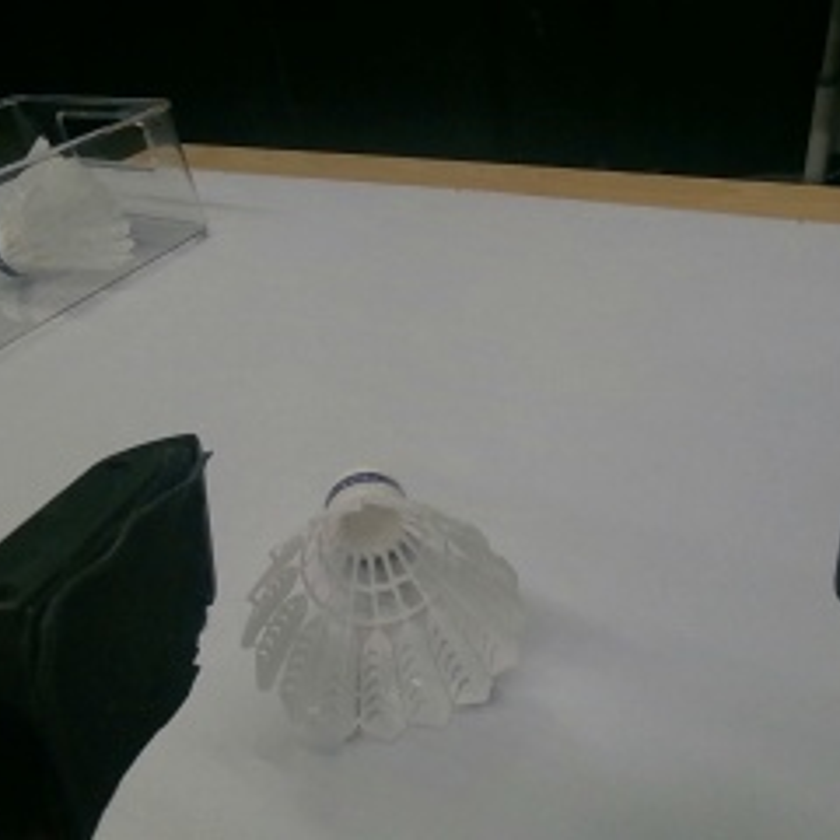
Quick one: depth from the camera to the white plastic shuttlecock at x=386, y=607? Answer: ~18.9 centimeters.
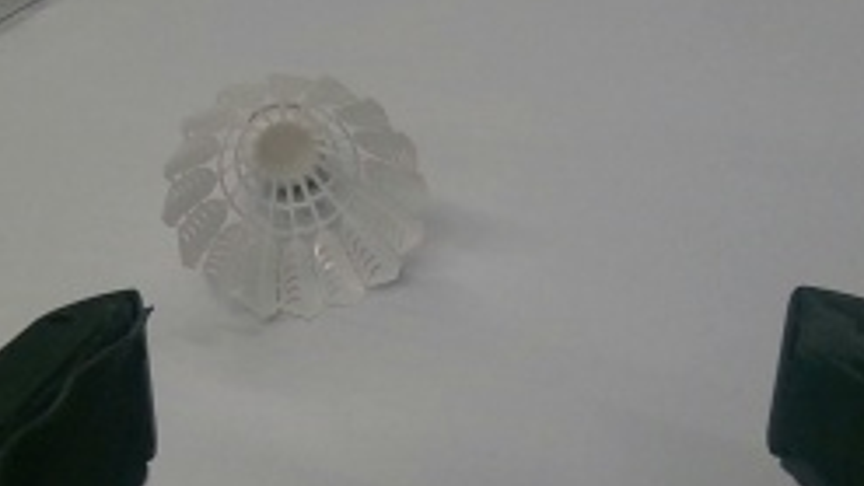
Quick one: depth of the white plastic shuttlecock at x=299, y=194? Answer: ~19.5 centimeters.
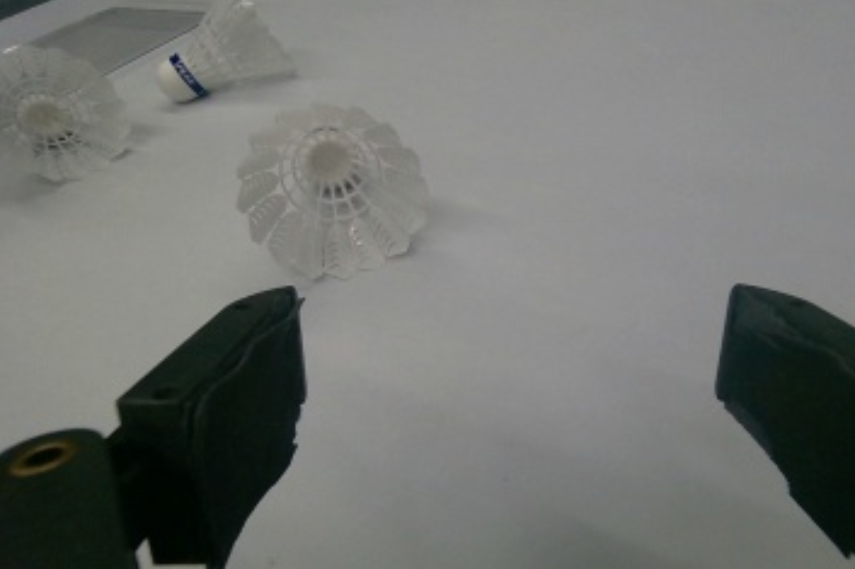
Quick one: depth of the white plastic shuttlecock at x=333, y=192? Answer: ~18.9 centimeters.
